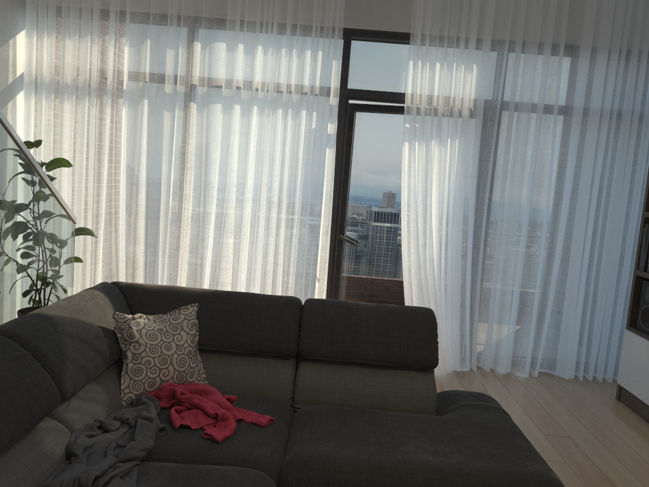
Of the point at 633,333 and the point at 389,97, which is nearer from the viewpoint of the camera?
the point at 633,333

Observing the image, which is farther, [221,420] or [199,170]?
[199,170]

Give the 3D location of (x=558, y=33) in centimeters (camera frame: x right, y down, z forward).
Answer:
(168, -151, 403)

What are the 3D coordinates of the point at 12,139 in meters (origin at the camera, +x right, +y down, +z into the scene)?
(-1.21, -0.40, 2.18)

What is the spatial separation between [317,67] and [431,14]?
0.91 meters

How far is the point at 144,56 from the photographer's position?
4149 mm

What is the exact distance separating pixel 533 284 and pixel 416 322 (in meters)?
1.86

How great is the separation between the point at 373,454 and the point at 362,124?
3.11 m

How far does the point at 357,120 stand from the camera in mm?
4552

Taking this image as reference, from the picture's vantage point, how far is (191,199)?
4.16m

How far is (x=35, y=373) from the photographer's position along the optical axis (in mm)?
1772

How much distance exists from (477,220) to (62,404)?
3.10 meters

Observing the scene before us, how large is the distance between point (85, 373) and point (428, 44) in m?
3.15

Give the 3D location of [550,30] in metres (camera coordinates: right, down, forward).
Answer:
(1.60, -1.51, 3.97)

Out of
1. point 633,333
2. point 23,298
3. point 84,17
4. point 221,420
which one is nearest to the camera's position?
point 221,420

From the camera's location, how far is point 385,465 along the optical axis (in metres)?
1.90

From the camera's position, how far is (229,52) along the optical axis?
4.05 metres

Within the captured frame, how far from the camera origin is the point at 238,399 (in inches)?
93.0

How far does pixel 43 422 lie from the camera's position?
1798 mm

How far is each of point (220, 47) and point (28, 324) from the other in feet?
9.32

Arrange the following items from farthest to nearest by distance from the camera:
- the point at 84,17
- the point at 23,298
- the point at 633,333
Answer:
the point at 84,17 → the point at 633,333 → the point at 23,298

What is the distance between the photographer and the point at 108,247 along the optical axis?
4.21 m

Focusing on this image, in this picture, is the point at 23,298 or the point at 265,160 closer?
the point at 23,298
